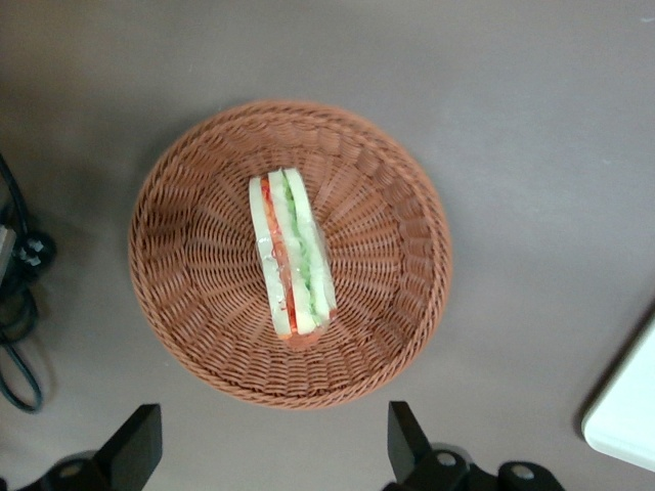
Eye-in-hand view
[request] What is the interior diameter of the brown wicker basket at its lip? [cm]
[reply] 27.3
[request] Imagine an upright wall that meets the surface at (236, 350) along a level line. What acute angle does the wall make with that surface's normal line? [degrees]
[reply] 55
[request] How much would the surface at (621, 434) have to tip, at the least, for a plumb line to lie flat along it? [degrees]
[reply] 88
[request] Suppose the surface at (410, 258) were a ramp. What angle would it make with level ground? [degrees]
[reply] 62
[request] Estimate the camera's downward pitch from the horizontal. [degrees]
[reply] 74
